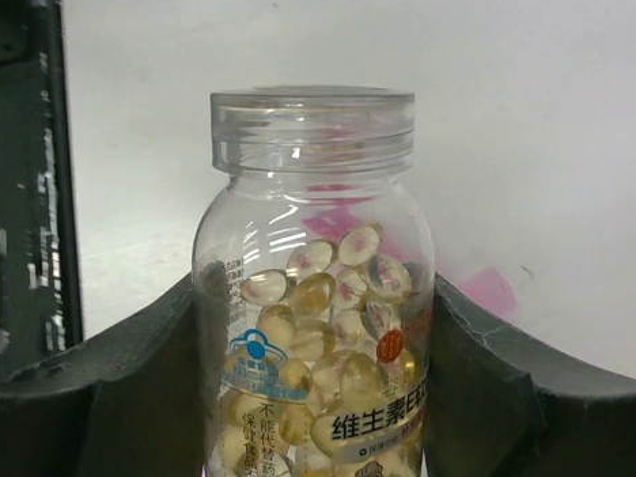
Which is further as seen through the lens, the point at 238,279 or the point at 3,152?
the point at 3,152

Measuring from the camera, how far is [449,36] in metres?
0.408

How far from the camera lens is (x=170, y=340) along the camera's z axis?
0.310 ft

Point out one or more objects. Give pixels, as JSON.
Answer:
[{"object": "clear capsule bottle", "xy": [313, 318]}]

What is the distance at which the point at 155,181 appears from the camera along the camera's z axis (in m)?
0.391

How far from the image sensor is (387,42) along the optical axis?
1.341ft

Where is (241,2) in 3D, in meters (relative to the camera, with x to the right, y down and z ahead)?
(-0.063, -0.194, 0.424)

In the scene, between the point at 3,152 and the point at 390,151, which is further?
the point at 3,152

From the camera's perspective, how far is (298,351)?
91 millimetres

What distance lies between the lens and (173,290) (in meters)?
0.120

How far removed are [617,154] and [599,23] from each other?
111 millimetres

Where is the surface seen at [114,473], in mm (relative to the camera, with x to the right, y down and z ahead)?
(-26, 30, 70)

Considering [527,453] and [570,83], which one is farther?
[570,83]

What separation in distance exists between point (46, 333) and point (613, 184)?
0.411 metres

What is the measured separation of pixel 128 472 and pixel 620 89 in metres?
0.431

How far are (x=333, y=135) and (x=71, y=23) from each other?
433mm

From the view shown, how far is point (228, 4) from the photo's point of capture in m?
0.424

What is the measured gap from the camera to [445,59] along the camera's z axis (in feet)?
1.323
